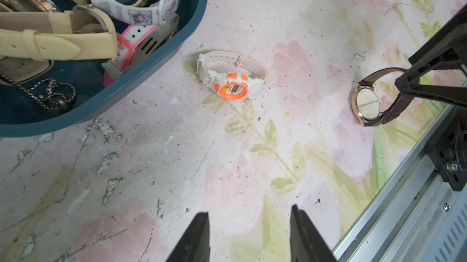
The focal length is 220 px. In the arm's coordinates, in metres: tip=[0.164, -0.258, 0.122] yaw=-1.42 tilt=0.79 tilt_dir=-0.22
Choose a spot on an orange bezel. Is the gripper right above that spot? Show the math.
Orange bezel: at (233, 96)
Going straight down, the gripper lands at: (206, 191)
Offset right in the picture ≈ 0.019 m
Offset up in the picture ≈ 0.079 m
Picture right, in the arm's axes = (cos(yaw), sin(yaw)) = (cos(-1.42), sin(-1.42)) = (0.150, -0.989)
Picture up, in the arm's axes = (-sin(yaw), cos(yaw)) = (0.989, 0.150)
Move = offset right · picture right + offset up · picture up = 0.019 · (0.150, -0.989) + 0.079 · (0.989, 0.150) = (0.081, -0.007) m
Target = tip + move = (0.164, -0.258) + (0.081, -0.007) = (0.245, -0.265) m
Distance to move = √(0.081² + (-0.007)²) = 0.081 m
Lined up (within 0.02 m)? 0.081 ≥ 0.02, so no
